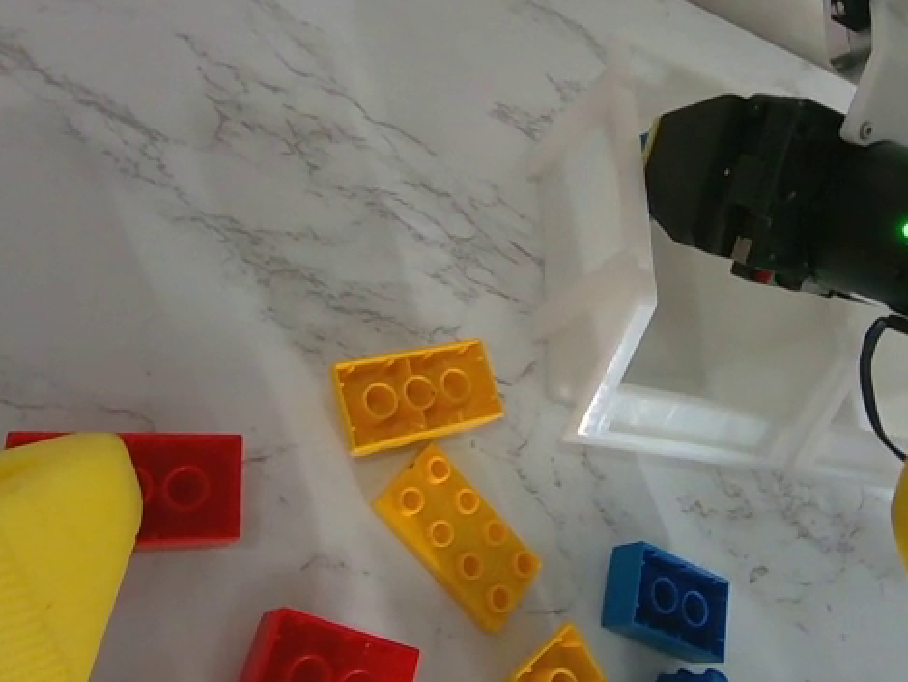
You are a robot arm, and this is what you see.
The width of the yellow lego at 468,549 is 3.2 cm.
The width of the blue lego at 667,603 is 3.5 cm.
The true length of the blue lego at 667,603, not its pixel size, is 5.2 cm.
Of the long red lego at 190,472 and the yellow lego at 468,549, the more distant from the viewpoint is the yellow lego.
